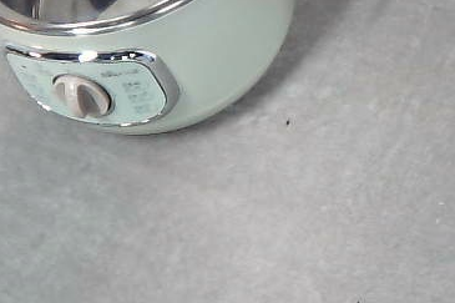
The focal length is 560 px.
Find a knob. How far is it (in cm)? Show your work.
Location: (86, 100)
Edges: (57, 96), (109, 96)
Apparent size = 109 − 57 = 52 px
Real size ≈ 3.7 cm
Depth = focal length × real size ÷ apparent size = 560 × 3.7 ÷ 52 = 39.8 cm
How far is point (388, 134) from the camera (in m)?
0.448
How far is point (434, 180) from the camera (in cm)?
42.8
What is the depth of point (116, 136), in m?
0.480
